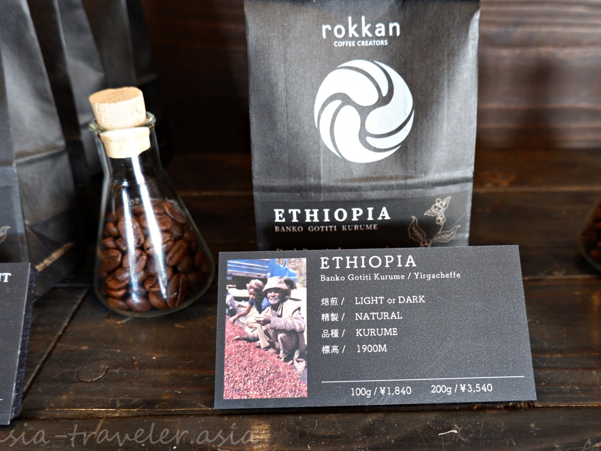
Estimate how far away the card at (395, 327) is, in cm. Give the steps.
Edge pixels: (217, 331), (527, 323)
Real span ≈ 11.2 cm
Apparent span = √((527 - 217)² + (331 - 323)²) = 310 px
Focal length ≈ 560 px
Depth = focal length · real span / apparent span = 560 · 11.2 / 310 = 20.2 cm
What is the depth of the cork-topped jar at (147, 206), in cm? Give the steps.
Edge pixels: (135, 86), (141, 317)
Real span ≈ 9.6 cm
Apparent span = √((141 - 135)² + (317 - 86)²) = 231 px
Depth = focal length · real span / apparent span = 560 · 9.6 / 231 = 23.3 cm
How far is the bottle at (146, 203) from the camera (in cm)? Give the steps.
Edge pixels: (134, 86), (140, 317)
Real span ≈ 9.7 cm
Apparent span = √((140 - 134)² + (317 - 86)²) = 231 px
Depth = focal length · real span / apparent span = 560 · 9.7 / 231 = 23.5 cm
